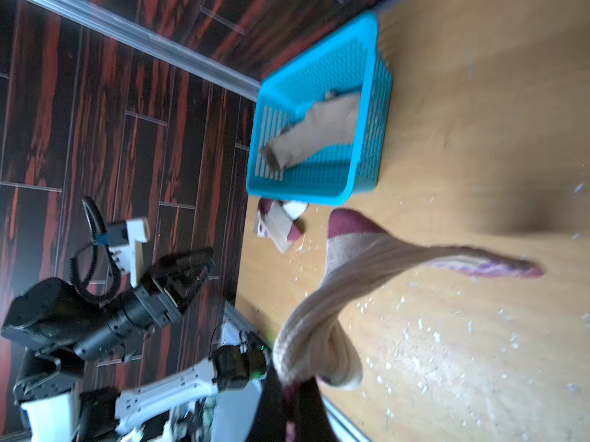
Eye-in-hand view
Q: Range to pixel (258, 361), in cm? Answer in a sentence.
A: The z-distance from the camera to pixel (258, 361) is 62.4 centimetres.
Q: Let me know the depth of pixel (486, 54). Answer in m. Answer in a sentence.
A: The range from the camera to pixel (486, 54) is 0.336 metres.
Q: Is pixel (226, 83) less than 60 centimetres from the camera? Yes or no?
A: no
